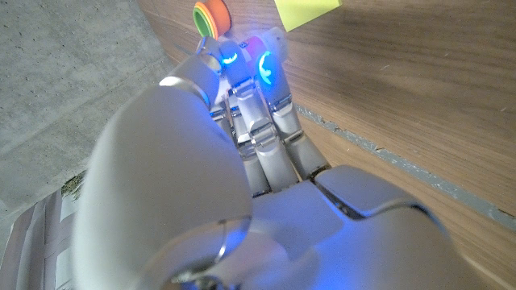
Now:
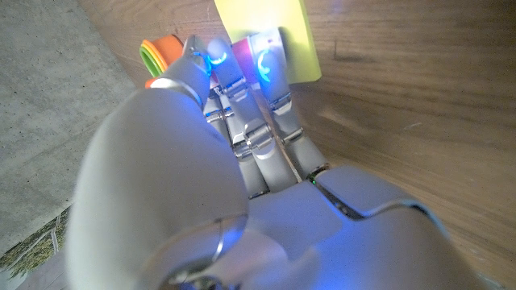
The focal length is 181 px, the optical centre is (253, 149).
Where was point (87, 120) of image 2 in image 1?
[120, 75]
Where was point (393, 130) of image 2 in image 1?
[377, 73]
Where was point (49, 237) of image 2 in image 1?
hidden
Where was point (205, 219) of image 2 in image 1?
moved
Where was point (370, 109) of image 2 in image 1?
[364, 58]
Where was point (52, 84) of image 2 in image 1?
[92, 40]
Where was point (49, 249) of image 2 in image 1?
hidden
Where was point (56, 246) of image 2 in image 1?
hidden
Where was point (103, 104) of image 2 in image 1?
[134, 61]
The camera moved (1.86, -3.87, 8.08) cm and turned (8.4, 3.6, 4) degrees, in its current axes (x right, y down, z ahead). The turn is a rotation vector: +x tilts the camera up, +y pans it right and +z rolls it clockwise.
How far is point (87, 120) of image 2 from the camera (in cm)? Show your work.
Match in image 1: (120, 75)
Lens distortion: small, but non-square pixels can throw off triangulation
Estimated depth ~ 88.3 cm
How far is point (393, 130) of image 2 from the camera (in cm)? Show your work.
Match in image 1: (377, 73)
Lens distortion: small, but non-square pixels can throw off triangulation
Estimated depth ~ 11.1 cm
